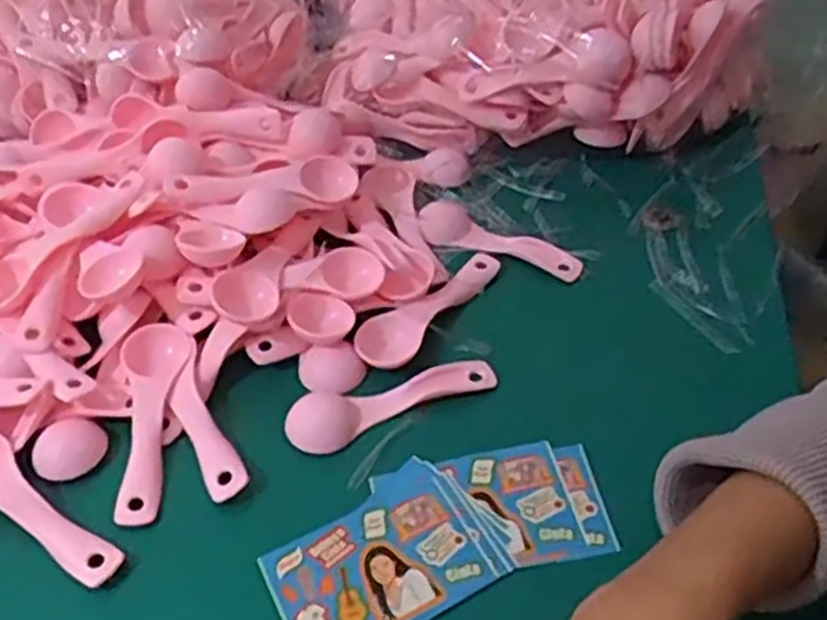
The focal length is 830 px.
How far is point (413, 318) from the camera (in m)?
0.476
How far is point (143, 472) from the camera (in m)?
0.421
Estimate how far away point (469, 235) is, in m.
0.519
